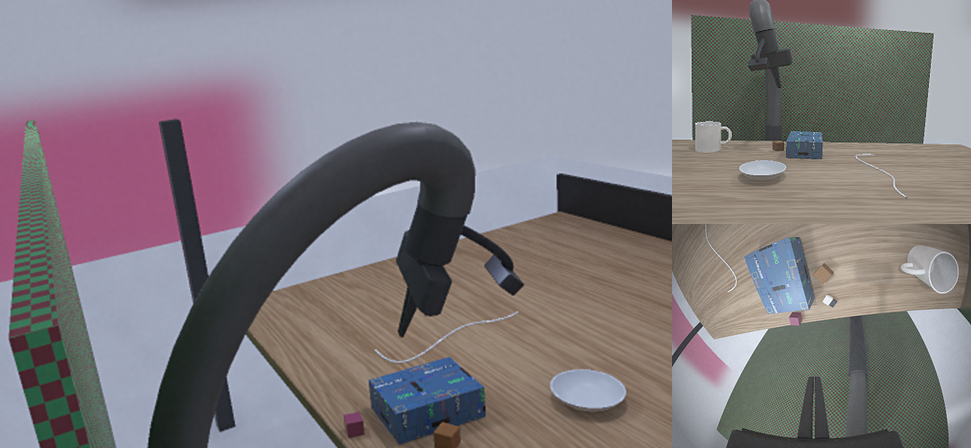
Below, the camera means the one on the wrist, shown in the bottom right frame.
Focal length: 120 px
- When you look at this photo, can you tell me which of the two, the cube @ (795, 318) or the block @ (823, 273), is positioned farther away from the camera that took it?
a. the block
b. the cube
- b.
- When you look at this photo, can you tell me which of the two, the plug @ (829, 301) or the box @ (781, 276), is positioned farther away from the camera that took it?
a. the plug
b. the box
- a.
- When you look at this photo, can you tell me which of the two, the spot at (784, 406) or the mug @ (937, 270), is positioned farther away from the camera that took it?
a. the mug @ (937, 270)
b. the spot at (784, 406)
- b.
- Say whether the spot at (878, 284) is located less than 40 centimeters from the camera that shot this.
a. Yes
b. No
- a.
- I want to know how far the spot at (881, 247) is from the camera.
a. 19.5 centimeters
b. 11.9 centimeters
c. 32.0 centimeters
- a.
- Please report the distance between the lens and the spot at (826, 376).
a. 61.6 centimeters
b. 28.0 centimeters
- a.
